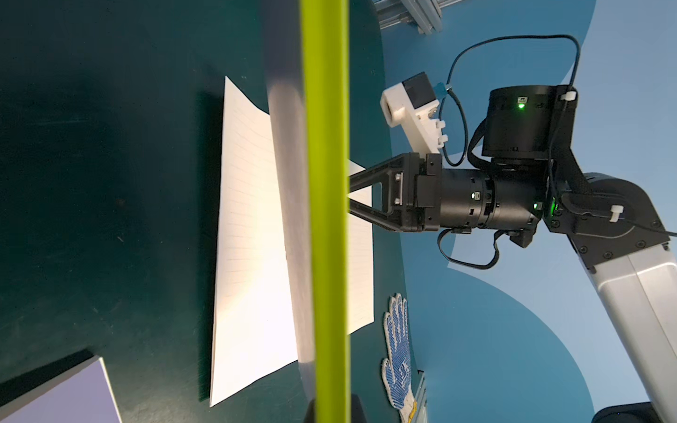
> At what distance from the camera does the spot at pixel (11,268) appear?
about 12.7 cm
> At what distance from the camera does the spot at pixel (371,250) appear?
about 46.7 cm
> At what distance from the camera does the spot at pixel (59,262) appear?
about 14.1 cm
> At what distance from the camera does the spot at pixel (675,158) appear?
about 48.8 cm
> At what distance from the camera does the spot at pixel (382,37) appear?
about 60.8 cm
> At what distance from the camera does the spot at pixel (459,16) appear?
about 55.8 cm
